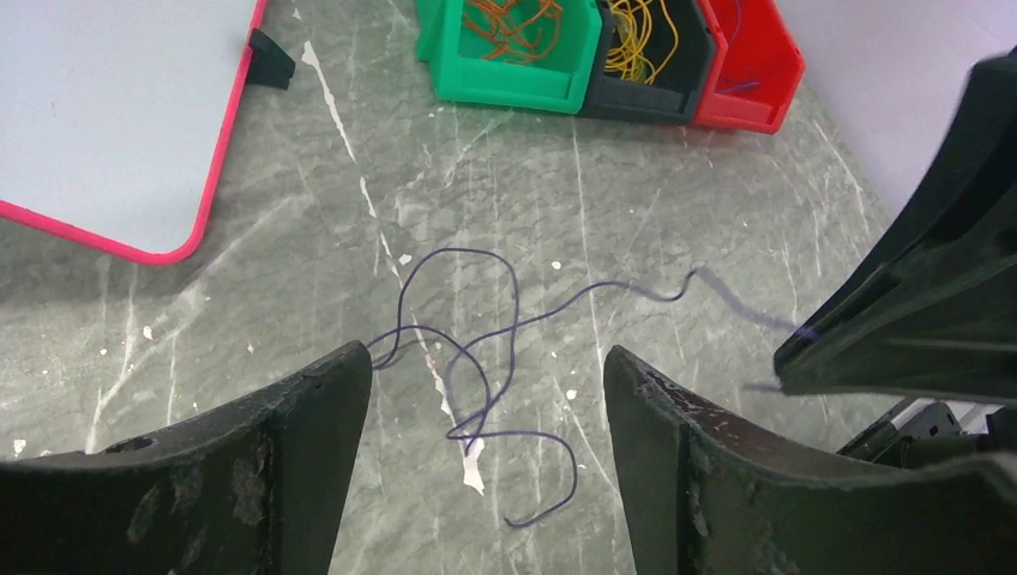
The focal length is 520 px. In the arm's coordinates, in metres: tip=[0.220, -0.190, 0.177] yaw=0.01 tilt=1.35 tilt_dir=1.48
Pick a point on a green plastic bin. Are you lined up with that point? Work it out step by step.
Green plastic bin: at (541, 84)
Where the gripper would land if lowered vertically: (371, 437)
Error right in the image ~ 0.085 m
Error up in the image ~ 0.256 m
Image right, in the arm's axes = (cos(yaw), sin(yaw)) = (cos(0.01), sin(0.01)) = (1.000, 0.010)
Image up, in the arm's axes = (-sin(yaw), cos(yaw)) = (-0.010, 1.000)
Move = error right * image right + error up * image up = 0.085 * (1.000, 0.010) + 0.256 * (-0.010, 1.000) = (0.082, 0.257) m
Goal = tip + move = (0.220, -0.190) + (0.082, 0.257) = (0.302, 0.067) m
Distance to move = sqrt(0.082**2 + 0.257**2) = 0.270 m
Lined up (within 0.02 m)? 0.270 >= 0.02, so no
